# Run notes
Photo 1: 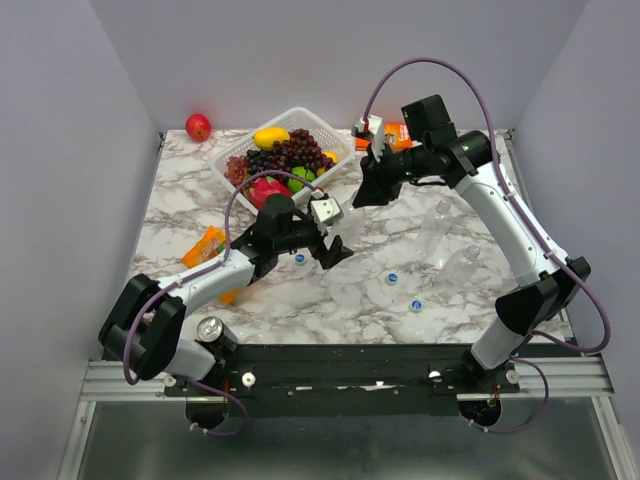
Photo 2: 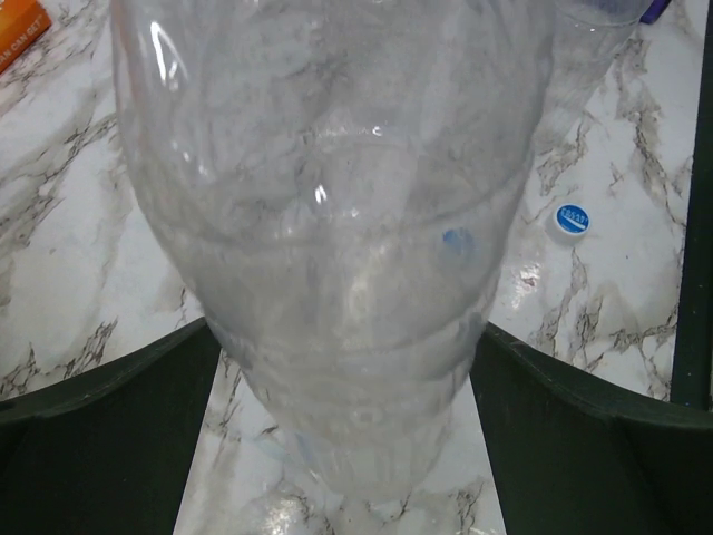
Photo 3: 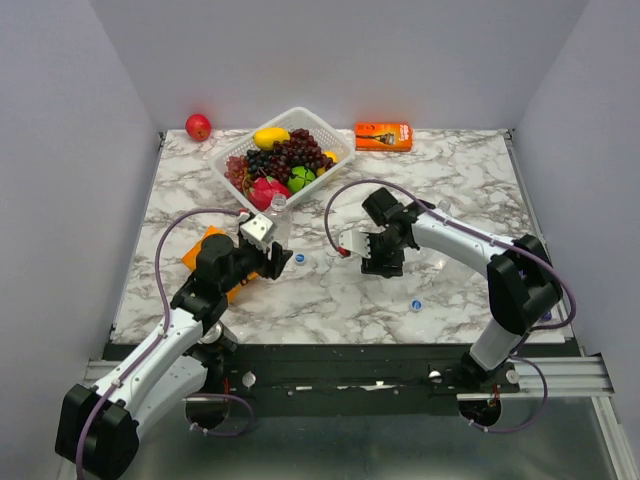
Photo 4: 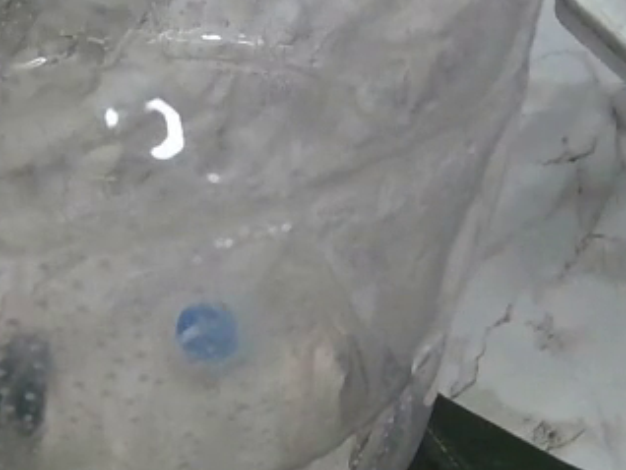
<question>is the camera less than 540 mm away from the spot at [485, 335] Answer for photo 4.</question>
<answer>yes</answer>
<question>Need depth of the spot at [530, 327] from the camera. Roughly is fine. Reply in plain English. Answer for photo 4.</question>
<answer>Its depth is about 326 mm.</answer>
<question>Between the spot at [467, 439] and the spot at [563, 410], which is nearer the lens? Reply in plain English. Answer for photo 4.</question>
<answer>The spot at [467, 439], it seems.</answer>
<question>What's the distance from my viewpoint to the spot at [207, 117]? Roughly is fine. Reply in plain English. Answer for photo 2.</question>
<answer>That's 365 mm.</answer>
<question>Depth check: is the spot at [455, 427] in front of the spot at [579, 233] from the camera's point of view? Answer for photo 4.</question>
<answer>yes</answer>
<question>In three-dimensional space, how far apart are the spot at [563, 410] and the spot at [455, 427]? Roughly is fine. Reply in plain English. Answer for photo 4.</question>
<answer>Estimated: 231 mm.</answer>
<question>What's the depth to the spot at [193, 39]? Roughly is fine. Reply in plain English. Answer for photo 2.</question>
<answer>Roughly 386 mm.</answer>
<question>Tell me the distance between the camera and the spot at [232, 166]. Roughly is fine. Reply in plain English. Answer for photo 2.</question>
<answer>Somewhere near 349 mm.</answer>
